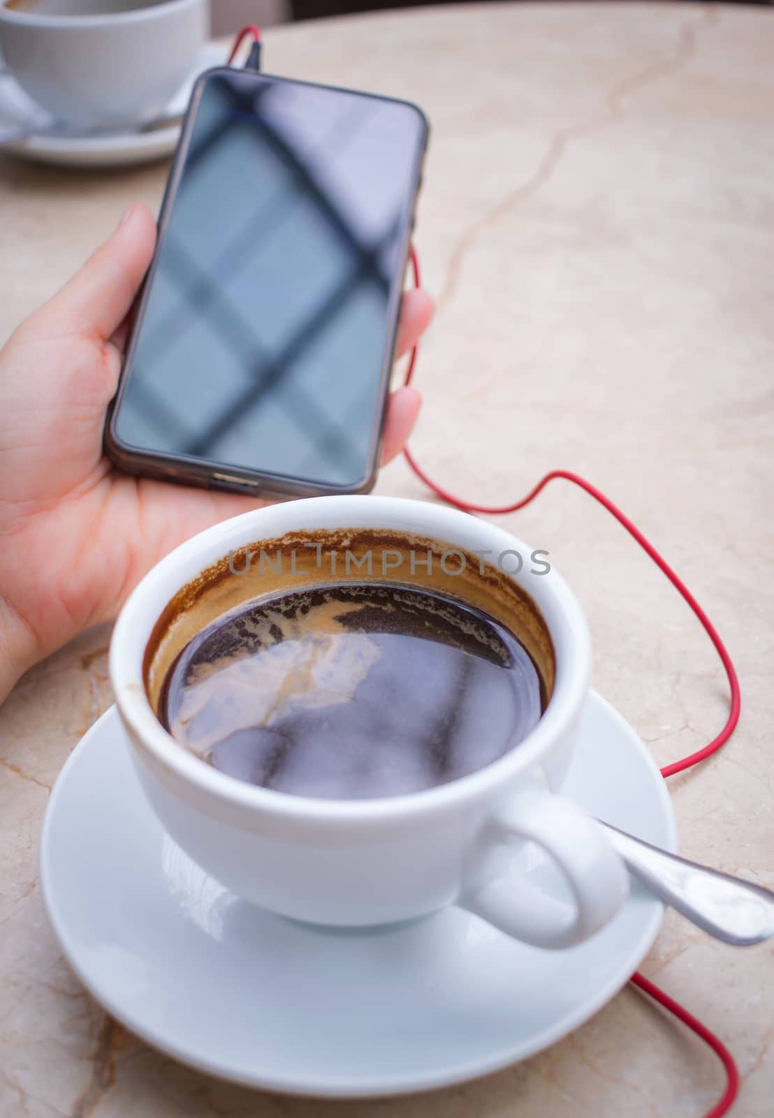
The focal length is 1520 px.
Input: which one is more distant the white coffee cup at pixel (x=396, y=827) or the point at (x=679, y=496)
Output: That would be the point at (x=679, y=496).
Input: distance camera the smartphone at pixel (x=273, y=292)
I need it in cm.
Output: Roughly 51.6 cm from the viewpoint.
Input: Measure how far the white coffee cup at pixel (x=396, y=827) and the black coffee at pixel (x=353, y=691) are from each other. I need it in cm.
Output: About 6.9 cm apart.
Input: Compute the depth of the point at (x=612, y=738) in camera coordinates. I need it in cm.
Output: Estimated at 37.0 cm.
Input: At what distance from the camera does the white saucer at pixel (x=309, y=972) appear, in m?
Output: Roughly 0.325 m.
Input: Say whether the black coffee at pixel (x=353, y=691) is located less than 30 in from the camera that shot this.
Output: yes
